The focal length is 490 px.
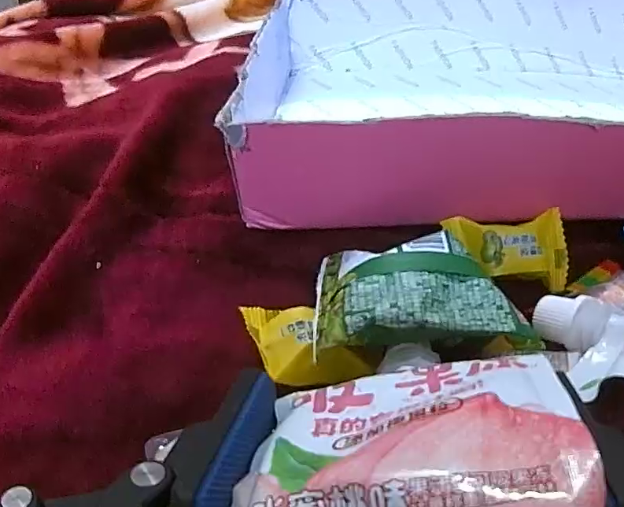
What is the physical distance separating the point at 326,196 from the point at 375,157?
0.024 m

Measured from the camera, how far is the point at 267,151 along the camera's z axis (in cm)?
16.6

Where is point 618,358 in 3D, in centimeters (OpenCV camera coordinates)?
(7.2, 2.6, 9.7)

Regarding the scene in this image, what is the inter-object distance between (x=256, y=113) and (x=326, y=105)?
0.201ft

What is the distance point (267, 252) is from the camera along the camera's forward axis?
0.619ft

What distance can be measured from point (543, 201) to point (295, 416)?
127mm

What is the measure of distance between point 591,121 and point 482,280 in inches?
2.70

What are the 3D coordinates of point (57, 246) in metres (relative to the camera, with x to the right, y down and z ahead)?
(-0.107, -0.003, 0.181)

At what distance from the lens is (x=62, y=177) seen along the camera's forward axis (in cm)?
21.3

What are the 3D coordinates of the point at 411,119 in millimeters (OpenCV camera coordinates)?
(31, -44, 151)

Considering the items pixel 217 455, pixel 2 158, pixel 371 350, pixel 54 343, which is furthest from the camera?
pixel 2 158

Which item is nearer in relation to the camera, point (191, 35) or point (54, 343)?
point (54, 343)

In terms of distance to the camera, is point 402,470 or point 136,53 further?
point 136,53

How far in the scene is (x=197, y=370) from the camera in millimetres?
151

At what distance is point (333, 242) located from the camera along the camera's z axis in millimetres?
190

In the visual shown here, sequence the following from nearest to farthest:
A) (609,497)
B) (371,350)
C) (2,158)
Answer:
(609,497), (371,350), (2,158)

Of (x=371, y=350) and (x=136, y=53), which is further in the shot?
(x=136, y=53)

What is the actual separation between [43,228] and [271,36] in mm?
151

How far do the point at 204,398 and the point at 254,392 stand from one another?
4.5 cm

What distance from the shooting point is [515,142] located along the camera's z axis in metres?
0.152

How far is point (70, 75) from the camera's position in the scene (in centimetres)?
34.8

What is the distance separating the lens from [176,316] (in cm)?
16.9

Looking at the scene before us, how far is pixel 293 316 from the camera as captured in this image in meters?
0.152
